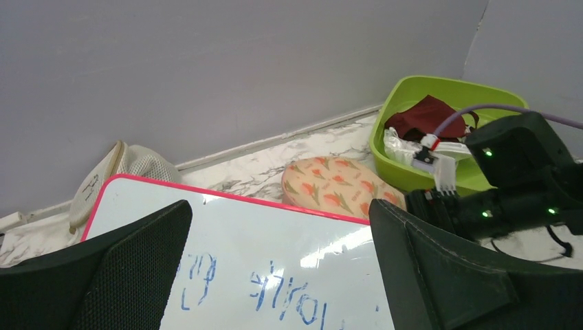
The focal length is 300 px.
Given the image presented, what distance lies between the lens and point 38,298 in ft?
0.20

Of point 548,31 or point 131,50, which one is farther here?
point 548,31

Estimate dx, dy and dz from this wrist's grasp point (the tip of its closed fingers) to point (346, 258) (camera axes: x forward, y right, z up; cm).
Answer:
(16.4, 6.3, -7.6)

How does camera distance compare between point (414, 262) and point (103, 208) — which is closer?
point (414, 262)

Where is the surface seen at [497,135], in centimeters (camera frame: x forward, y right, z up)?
(30.5, 21.0, 3.5)

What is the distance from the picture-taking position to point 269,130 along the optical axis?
70.7cm

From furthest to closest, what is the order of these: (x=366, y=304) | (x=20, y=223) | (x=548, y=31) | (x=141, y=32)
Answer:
(x=548, y=31) > (x=20, y=223) > (x=141, y=32) > (x=366, y=304)

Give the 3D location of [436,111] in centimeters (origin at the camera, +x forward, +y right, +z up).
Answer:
(66.6, 32.1, 12.8)

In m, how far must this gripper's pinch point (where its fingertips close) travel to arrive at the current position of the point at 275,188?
0.45

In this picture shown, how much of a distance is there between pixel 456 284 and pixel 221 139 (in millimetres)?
634

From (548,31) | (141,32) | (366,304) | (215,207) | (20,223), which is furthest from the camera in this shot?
(548,31)

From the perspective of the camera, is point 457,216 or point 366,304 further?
point 457,216

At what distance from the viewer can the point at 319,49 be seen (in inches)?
24.72

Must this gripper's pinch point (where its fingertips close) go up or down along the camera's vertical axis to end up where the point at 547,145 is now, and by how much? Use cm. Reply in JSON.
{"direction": "up", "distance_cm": 4.2}

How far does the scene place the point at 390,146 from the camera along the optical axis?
57.9cm

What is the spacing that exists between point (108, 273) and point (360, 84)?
2.396 ft

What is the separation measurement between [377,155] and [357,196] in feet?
0.32

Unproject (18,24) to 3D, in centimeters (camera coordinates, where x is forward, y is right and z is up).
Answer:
(40.7, -37.9, 19.8)

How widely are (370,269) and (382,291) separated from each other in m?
0.02

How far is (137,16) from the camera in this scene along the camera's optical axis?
1.497 ft

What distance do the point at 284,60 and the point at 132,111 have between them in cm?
31.0

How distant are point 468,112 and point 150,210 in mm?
729

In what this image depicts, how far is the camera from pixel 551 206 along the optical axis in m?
0.30

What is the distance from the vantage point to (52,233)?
1.761 feet

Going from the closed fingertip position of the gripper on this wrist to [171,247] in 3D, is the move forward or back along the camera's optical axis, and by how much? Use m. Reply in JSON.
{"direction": "back", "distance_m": 0.024}

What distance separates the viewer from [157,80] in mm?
529

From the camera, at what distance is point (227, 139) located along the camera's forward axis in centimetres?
67.3
